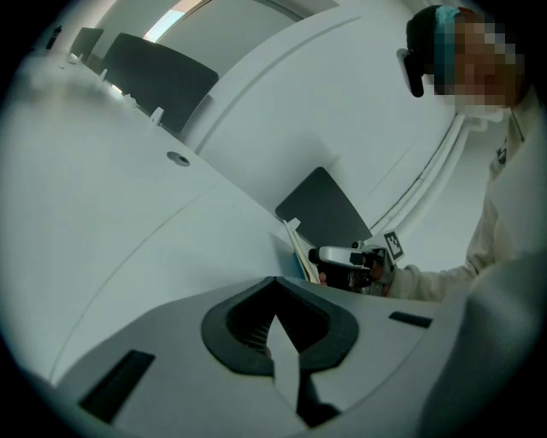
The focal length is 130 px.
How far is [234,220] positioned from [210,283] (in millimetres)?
183

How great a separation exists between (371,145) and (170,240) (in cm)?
77.5

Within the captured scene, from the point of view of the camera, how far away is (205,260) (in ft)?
0.63

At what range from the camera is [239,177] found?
0.49 m

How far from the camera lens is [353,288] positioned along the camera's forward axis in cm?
19.7

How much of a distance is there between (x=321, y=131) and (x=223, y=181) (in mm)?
424

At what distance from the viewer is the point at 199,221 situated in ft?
0.78

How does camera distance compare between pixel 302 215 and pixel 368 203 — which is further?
pixel 368 203

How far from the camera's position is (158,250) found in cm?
14.0

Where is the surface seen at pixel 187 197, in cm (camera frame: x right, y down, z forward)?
(-19.4, -4.4, 24.9)

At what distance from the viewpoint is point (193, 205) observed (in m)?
0.25

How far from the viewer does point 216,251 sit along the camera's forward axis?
221 mm

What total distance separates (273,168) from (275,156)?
45mm

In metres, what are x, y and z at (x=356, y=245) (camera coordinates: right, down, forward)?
(0.177, 0.061, 0.253)

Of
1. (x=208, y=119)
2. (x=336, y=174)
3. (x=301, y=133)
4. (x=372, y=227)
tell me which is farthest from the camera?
(x=372, y=227)

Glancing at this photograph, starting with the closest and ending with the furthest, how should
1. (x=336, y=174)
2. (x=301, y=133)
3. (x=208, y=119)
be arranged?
(x=208, y=119), (x=301, y=133), (x=336, y=174)

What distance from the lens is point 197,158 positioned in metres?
0.38

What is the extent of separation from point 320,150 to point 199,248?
0.53 meters

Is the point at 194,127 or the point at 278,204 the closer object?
the point at 194,127

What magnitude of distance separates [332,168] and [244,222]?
435 millimetres

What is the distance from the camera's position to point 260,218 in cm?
43.2

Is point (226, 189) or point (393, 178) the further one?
point (393, 178)

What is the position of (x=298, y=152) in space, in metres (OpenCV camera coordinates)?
(0.089, -0.256, 0.475)
